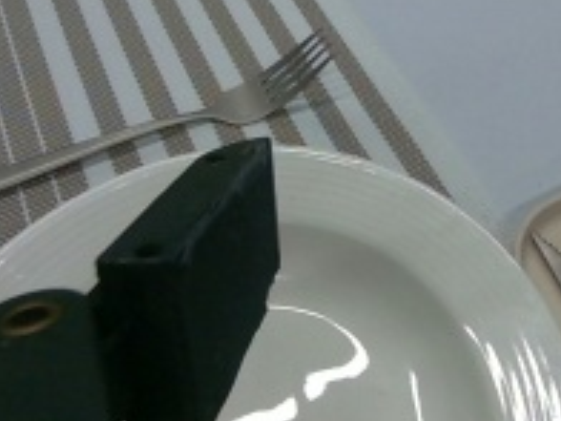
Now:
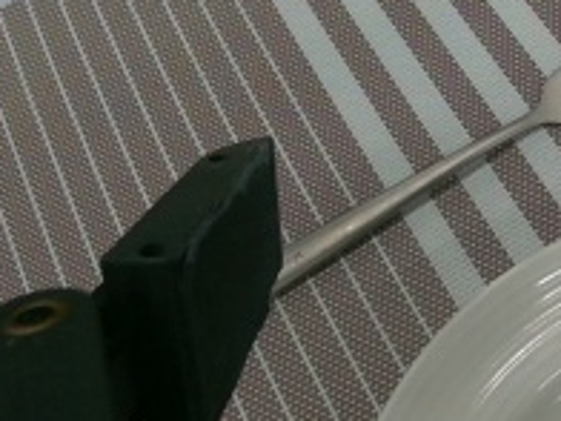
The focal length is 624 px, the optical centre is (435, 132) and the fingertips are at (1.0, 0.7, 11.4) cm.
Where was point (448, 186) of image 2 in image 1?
[126, 152]
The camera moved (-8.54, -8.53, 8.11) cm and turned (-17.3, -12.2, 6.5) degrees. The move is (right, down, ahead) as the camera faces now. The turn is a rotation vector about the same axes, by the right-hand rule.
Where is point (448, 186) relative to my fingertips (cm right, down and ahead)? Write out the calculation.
In image 1: (126, 152)
Lens distortion: small
Without the rotation = (126, 152) rotated by (17.3, 12.2, -6.5) degrees = (266, -8)
Parallax in y = -8 - 186 = -194 px
Pixels from centre = -8 - 132 = -140 px
Depth = (focal length · move down - pixels from centre · move ahead) / parallax = (624 · (-8.53) - (-140) · 8.11) / (-194) = (-5322.72 - (-1135.4)) / (-194) = -4187.32 / (-194) = 21.6 cm
Right of the camera = (x - centre x) · depth / focal length = (448 - 435) · 21.6 / 624 = 0.5 cm
Down from the camera = (y - centre y) · depth / focal length = (186 - 132) · 21.6 / 624 = 1.9 cm
From the fingertips = (right, down, depth) - fingertips = (0.5, 1.9, 21.6) - (1.0, 0.7, 11.4) = (-0.5, 1.2, 10.2) cm
If I closed now, would that point be between the fingertips? no
